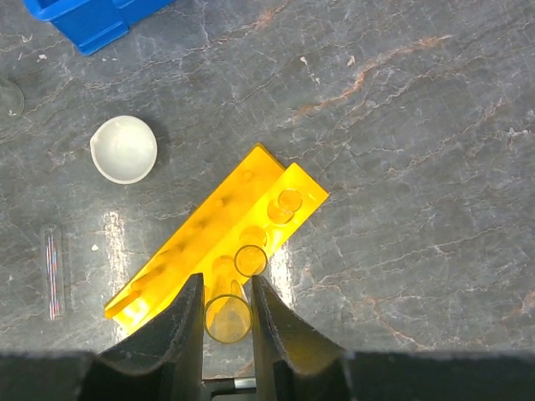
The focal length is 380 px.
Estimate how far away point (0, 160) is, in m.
0.389
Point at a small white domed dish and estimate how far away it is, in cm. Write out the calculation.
Location: (123, 144)
Opposite edges: (101, 126), (148, 173)
Size in the image = sqrt((148 - 101)^2 + (173 - 126)^2) = 66 px
Physical size: about 6.4 cm
Depth = focal length * physical size / size in the image = 380 * 6.4 / 66 = 36.8 cm
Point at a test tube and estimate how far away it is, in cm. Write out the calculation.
Location: (49, 232)
Opposite edges: (50, 224), (55, 319)
Size in the image = sqrt((55 - 50)^2 + (319 - 224)^2) = 95 px
Physical size: about 10.3 cm
Depth = focal length * physical size / size in the image = 380 * 10.3 / 95 = 41.2 cm
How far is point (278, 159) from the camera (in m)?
0.381
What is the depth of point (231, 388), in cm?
39.8
